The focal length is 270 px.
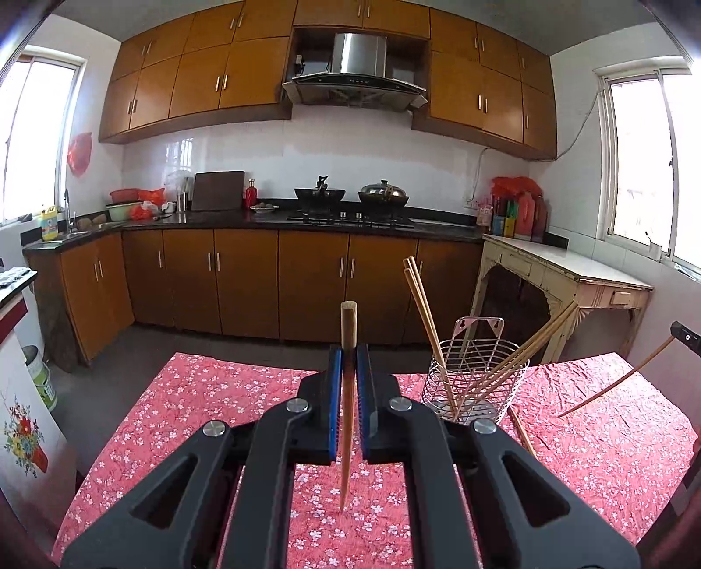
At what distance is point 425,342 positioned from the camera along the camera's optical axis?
1652 mm

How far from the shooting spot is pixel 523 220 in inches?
62.56

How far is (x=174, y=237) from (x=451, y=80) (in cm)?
195.0

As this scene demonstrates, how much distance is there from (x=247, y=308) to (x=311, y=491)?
1.373m

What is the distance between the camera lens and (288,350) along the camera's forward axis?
5.113ft

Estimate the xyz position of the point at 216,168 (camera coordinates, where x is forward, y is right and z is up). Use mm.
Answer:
(1717, -999, 873)

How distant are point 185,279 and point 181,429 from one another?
1.370 m

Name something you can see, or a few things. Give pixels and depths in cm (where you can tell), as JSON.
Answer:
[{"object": "round wire holder", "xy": [476, 385]}, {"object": "wrinkled red cloth", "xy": [197, 394], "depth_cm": 35.9}]

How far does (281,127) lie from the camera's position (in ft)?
5.442

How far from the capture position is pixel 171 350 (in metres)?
1.342

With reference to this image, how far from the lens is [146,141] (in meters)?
1.567

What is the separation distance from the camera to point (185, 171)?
169.5 cm

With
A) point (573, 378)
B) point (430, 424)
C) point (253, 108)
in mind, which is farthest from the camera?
point (253, 108)

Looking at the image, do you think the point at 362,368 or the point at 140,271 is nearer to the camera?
the point at 362,368

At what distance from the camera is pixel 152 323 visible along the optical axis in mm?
1512

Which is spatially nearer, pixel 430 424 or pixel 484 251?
pixel 430 424

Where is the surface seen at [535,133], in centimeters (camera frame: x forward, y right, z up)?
(138.1, 133.7, 109.4)

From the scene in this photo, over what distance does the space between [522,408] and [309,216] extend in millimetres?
1420
